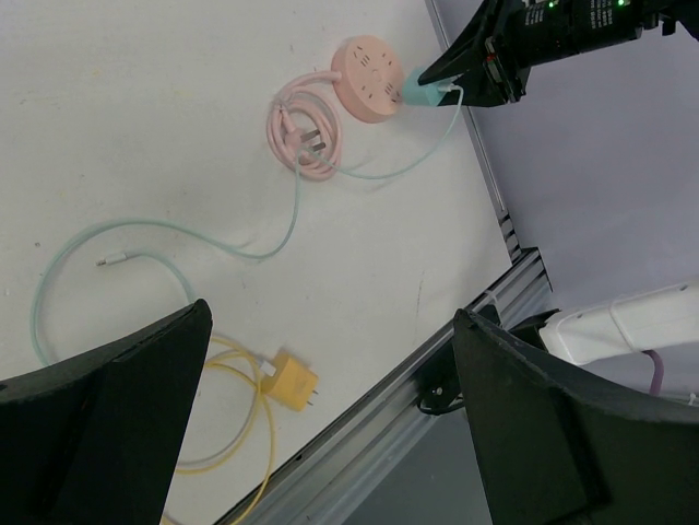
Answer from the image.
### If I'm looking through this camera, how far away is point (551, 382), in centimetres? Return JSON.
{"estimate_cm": 8.4}

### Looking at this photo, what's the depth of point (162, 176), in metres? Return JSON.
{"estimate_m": 0.385}

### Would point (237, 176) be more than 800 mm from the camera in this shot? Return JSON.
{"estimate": false}

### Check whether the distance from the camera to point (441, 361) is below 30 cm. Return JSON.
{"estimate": false}

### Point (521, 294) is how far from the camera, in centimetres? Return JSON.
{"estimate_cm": 74.1}

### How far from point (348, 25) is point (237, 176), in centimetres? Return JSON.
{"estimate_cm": 27.2}

